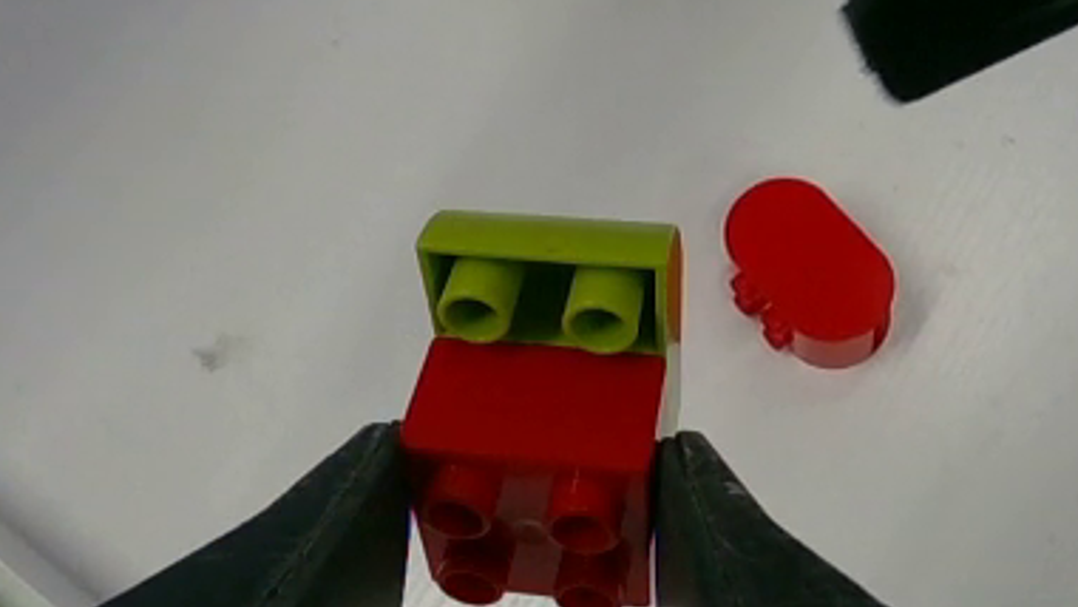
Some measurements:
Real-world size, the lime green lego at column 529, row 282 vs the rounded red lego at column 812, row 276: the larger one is the rounded red lego.
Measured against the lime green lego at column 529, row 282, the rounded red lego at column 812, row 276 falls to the right in the image.
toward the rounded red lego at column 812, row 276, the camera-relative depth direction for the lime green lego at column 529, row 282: farther
